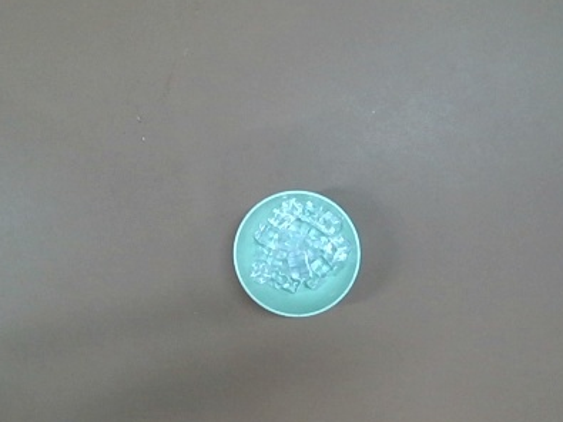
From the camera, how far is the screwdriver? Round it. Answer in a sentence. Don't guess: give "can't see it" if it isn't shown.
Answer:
can't see it
What depth does the camera see pixel <500, 397> at? Round it. Tell me briefly.
Answer:
Looks like 61 centimeters.
